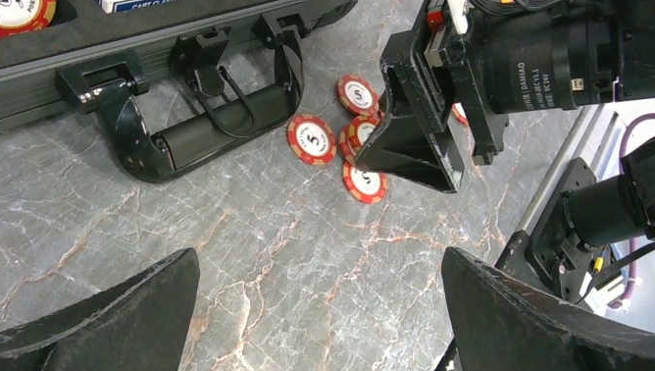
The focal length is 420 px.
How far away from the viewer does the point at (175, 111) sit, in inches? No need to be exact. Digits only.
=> 10
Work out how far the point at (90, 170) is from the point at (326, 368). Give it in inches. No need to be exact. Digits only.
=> 7
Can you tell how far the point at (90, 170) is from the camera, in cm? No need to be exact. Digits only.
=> 22
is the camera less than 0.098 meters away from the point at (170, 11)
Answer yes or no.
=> No.
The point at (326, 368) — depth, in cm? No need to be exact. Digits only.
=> 25
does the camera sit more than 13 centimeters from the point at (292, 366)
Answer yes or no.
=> Yes.
